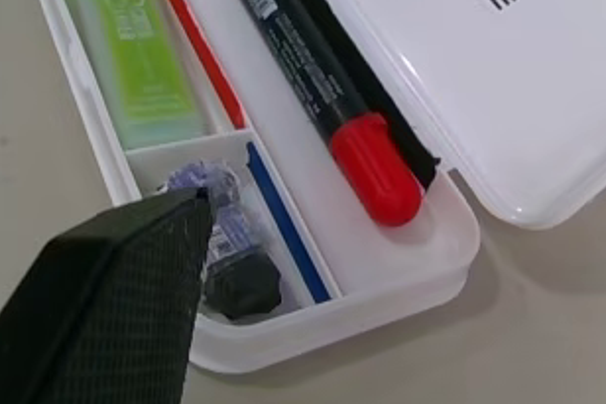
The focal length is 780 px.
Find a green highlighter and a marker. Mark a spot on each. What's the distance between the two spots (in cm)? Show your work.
Green highlighter: at (126, 38), depth ≈ 23.5 cm
Marker: at (355, 131), depth ≈ 23.4 cm
Difference across the image ≈ 7.5 cm
Depth difference = 23.5 - 23.4 = 0.1 cm
Total distance = √(difference across the image² + depth difference²) = √(7.5² + 0.1²) = 7.5 cm
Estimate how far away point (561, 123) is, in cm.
22.7
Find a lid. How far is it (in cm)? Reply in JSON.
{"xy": [534, 26], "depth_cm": 23.8}
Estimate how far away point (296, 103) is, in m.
0.262
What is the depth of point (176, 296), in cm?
9.0
